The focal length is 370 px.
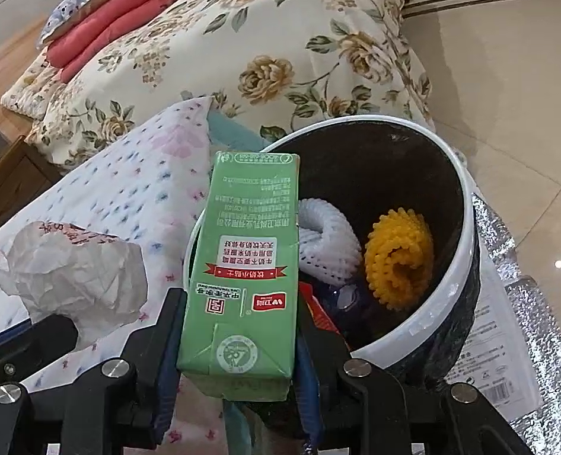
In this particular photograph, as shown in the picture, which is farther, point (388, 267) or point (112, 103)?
point (112, 103)

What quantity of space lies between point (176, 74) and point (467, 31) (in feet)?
3.601

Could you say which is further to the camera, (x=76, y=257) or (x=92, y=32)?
(x=92, y=32)

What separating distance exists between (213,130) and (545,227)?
0.642 metres

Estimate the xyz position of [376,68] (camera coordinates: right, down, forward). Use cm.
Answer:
(21.6, -33.8, 72.0)

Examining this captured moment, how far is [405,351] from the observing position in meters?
0.170

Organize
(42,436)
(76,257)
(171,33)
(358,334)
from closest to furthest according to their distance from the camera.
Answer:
(42,436)
(76,257)
(358,334)
(171,33)

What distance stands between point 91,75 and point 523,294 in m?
1.353

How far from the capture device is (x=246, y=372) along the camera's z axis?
0.092 m

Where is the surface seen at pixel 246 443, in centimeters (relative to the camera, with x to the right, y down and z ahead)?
(-1.6, 13.4, 19.7)

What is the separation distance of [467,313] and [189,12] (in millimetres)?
1106

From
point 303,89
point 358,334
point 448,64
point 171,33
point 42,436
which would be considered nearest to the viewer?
point 42,436

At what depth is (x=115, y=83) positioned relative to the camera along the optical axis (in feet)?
3.362

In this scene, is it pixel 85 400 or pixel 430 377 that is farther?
pixel 430 377

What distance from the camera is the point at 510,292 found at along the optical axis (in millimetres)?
375

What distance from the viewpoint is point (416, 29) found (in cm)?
127.6

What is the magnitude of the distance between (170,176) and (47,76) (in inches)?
65.23

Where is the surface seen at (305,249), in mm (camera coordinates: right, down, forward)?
(19, 17, 274)

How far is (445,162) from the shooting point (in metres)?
0.216

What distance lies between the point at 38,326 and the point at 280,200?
117 millimetres

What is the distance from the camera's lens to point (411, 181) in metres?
0.273

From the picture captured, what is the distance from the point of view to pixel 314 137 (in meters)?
0.296

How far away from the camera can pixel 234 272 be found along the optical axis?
10.8 centimetres
